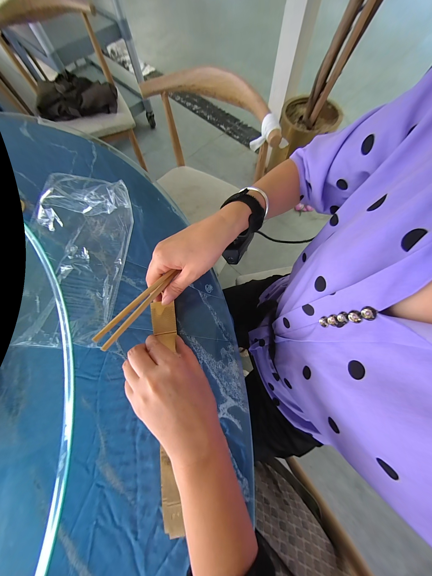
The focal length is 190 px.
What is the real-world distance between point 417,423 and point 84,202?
0.477m

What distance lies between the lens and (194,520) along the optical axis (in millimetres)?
155

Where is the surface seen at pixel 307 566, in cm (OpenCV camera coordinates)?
(16.9, 51.3, 35.1)

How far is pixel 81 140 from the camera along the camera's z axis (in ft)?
1.437

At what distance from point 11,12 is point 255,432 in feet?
6.295

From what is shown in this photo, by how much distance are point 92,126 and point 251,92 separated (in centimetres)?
86.4

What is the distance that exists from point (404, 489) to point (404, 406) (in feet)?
0.249

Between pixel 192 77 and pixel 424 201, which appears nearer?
pixel 424 201

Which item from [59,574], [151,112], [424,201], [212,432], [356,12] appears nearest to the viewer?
[424,201]

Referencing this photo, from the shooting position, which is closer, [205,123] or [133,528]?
[133,528]

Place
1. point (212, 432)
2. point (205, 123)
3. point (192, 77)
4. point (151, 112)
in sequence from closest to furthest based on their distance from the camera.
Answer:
point (212, 432) < point (192, 77) < point (151, 112) < point (205, 123)

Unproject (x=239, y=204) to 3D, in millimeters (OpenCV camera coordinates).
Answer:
(31, -108, 248)

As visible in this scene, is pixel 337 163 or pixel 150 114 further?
pixel 150 114

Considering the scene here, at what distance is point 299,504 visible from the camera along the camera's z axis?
1.433ft

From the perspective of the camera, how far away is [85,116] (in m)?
0.952

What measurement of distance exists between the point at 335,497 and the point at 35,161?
1453mm

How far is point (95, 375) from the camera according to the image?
0.275 meters

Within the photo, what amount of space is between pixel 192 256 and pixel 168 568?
1.119 feet

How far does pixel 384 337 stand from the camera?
158mm

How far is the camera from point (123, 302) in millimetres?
307

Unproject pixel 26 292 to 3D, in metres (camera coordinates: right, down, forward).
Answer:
(-0.308, 0.008, 0.311)

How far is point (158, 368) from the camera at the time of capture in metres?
0.192

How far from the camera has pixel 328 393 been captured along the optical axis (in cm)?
21.1
